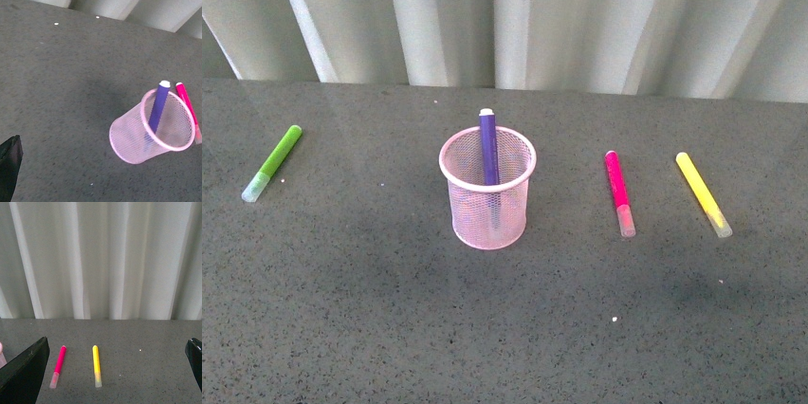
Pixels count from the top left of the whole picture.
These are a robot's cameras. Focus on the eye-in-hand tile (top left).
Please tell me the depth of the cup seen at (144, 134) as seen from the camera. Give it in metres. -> Somewhere near 0.311 metres.
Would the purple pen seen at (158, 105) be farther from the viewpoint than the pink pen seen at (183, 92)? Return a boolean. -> False
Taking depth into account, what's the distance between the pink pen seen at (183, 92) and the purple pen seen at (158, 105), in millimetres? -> Estimated: 193 millimetres.
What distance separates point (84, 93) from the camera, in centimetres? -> Maybe 40.3 centimetres.
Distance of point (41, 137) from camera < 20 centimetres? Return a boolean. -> False
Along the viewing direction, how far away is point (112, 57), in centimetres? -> I'd estimate 47.3 centimetres.
